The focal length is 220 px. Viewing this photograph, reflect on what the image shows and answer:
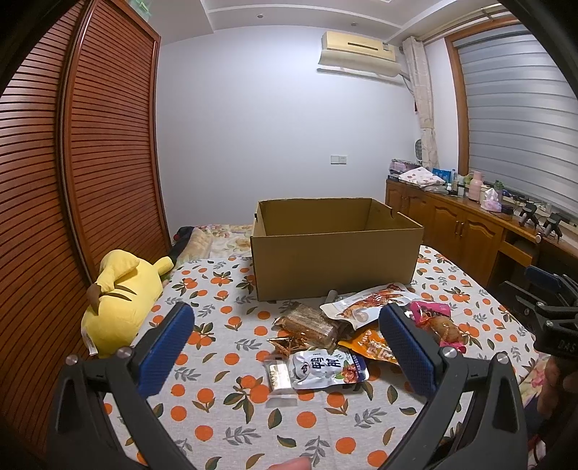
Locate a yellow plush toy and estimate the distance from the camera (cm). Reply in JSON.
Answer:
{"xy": [123, 293], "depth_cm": 46.9}

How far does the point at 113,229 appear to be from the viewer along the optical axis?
2.328 feet

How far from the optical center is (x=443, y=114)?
5.030 feet

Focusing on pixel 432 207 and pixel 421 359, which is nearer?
pixel 421 359

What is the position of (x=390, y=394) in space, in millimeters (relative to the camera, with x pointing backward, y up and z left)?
(-192, -179, -120)

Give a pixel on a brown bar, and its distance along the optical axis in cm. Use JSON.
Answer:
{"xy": [311, 323], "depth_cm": 29.2}

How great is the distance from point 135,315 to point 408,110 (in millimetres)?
2888

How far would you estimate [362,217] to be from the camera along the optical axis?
57.3cm

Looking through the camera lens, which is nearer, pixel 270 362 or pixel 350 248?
pixel 270 362

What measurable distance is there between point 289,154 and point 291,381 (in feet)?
6.940

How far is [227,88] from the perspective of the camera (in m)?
1.748

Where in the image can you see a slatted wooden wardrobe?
[72, 180]

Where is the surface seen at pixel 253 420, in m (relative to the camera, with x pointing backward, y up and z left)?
(-0.176, -0.191, 0.037)

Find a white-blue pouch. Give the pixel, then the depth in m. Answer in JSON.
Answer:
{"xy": [327, 368], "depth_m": 0.223}

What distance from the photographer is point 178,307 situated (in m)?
0.096

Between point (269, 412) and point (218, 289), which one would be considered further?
point (218, 289)

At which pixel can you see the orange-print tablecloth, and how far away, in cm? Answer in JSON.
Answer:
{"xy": [224, 416], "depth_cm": 17.8}

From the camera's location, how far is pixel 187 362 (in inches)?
9.62

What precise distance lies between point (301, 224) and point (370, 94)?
86.41 inches

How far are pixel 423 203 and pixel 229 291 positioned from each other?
1869 millimetres

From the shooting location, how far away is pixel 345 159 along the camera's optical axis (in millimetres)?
2153

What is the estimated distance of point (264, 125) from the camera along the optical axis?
1.946m

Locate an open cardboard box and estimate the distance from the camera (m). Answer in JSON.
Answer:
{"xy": [336, 249], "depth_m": 0.344}
